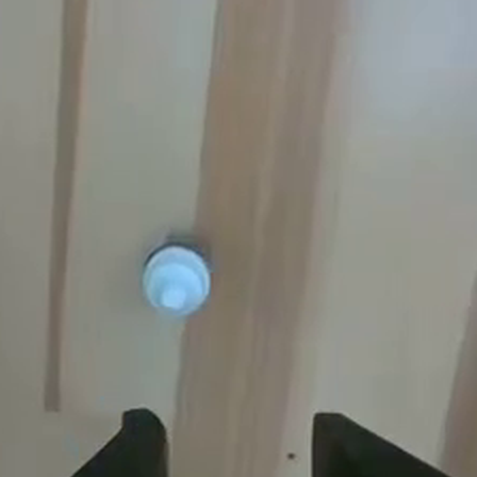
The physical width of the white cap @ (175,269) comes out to 18 mm.
